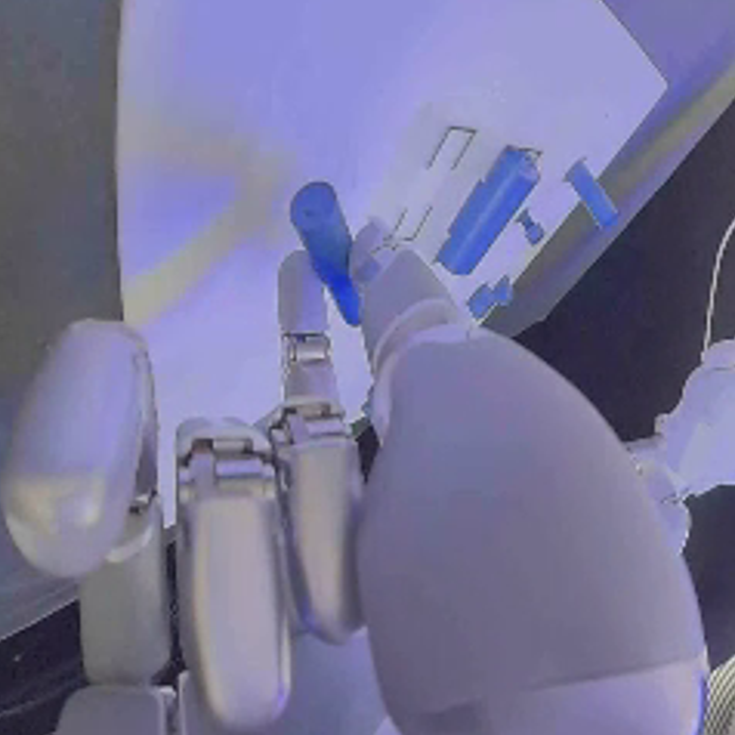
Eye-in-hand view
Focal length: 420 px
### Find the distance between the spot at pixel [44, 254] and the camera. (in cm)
10 cm.

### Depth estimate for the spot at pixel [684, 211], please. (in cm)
59 cm.

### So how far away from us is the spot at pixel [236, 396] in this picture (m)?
0.24 m.

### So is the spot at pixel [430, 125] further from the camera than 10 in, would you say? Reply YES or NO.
NO.

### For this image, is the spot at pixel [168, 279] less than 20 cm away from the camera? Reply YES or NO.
YES.

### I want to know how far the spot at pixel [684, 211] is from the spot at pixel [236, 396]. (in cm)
76 cm.

